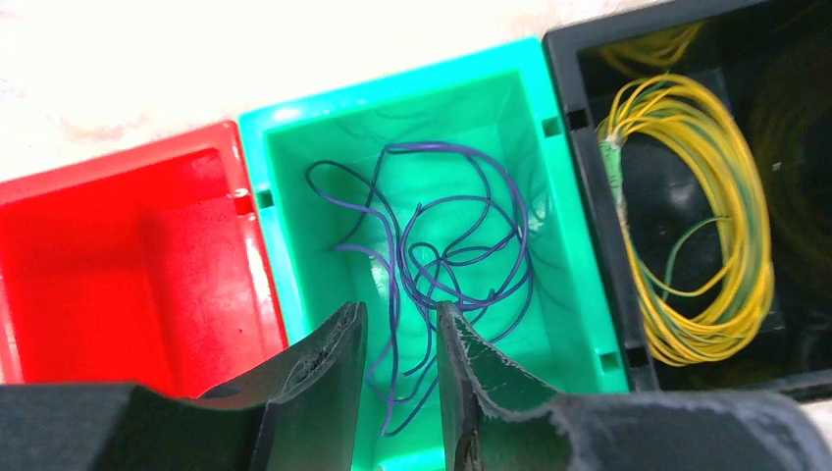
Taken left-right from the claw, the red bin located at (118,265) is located 0.16 metres left.
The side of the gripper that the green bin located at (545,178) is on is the right.
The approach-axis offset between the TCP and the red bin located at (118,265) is 0.06 metres.
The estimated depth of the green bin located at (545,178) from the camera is 0.16 metres.
